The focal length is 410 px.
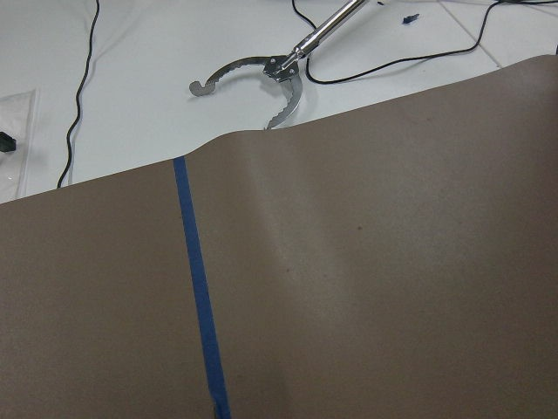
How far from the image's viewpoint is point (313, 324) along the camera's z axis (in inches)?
10.31

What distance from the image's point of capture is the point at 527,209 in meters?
0.293

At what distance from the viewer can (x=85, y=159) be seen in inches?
20.08

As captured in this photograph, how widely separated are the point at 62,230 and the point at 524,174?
1.192 feet

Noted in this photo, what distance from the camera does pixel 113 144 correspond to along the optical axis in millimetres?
520

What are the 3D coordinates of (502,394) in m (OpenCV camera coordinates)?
(0.127, 0.104, 0.229)

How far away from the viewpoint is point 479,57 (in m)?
0.550

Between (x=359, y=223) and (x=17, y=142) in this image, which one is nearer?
(x=359, y=223)

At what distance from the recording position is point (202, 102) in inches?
21.56

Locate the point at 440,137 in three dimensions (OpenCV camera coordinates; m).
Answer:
(0.134, -0.062, 0.337)

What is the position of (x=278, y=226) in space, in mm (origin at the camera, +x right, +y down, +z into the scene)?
(-1, 11, 305)

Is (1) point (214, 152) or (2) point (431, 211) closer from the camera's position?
(2) point (431, 211)

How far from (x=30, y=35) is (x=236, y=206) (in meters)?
0.605

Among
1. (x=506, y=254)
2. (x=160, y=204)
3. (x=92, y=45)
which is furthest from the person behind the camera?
(x=92, y=45)

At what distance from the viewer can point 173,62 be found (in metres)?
0.602

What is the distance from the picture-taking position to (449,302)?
0.857ft

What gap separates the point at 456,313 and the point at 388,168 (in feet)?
0.404

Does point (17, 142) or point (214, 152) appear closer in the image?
point (214, 152)

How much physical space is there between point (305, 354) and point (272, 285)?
0.052m

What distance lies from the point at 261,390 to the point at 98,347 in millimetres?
113

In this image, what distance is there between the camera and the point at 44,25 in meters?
0.693

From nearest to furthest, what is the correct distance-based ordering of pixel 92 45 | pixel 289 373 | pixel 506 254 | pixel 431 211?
pixel 289 373 < pixel 506 254 < pixel 431 211 < pixel 92 45

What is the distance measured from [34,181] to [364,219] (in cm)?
41.6
